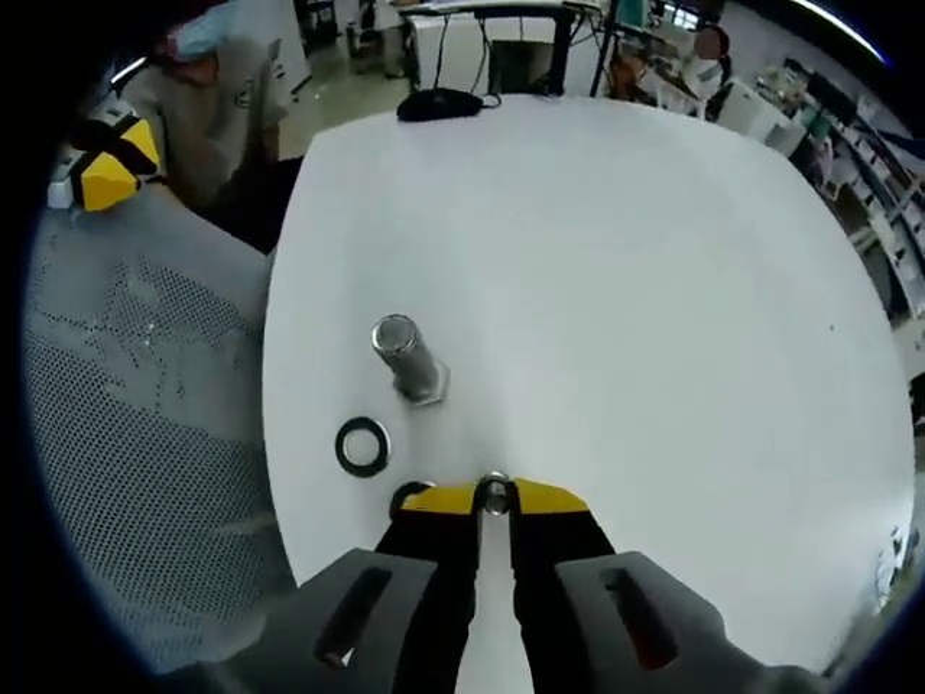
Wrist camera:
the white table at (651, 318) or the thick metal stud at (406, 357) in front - The thick metal stud.
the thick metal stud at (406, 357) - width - 1.9 cm.
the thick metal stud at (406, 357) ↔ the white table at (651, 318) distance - 17.4 cm.
